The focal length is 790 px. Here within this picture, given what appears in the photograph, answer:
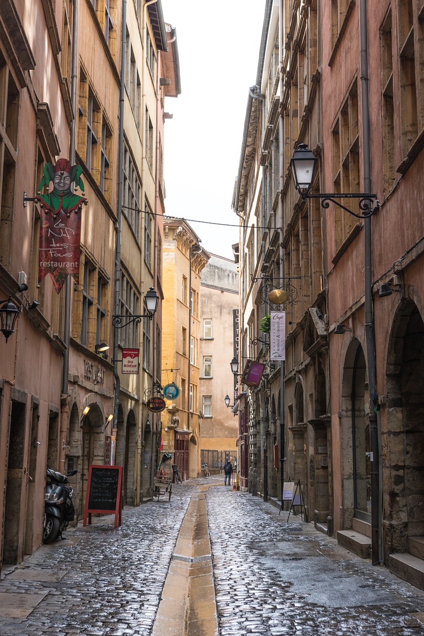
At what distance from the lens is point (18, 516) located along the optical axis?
9961 millimetres

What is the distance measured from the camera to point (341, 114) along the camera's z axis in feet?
43.2

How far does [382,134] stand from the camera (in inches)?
397

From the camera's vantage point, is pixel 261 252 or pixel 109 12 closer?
pixel 109 12

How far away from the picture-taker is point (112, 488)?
15.0 m

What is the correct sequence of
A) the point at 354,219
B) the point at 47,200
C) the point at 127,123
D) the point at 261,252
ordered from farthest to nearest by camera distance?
the point at 261,252 > the point at 127,123 > the point at 354,219 > the point at 47,200

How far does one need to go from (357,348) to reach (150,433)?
18365 mm

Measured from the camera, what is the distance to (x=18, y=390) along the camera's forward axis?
954cm

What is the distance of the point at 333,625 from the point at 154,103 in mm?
28297

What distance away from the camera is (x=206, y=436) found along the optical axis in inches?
2514

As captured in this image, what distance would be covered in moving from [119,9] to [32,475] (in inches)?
605

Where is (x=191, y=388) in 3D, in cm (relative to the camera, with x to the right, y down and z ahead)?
(-143, 496, 5506)

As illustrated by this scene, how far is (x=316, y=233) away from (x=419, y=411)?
749 centimetres

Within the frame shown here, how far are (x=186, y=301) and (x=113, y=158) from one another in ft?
106

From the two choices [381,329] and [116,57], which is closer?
[381,329]

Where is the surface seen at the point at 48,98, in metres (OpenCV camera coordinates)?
(-2.42, -3.24, 11.61)

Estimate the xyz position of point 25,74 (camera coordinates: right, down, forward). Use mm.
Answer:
(-2212, -2886, 9305)

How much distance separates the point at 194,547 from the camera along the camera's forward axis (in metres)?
13.1

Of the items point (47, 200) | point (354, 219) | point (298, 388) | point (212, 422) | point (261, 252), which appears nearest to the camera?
point (47, 200)

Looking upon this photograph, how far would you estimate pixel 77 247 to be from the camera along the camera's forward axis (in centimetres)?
1038

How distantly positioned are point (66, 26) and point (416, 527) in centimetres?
1074

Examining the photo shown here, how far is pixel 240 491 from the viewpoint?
34938 mm

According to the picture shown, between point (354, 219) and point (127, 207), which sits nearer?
point (354, 219)
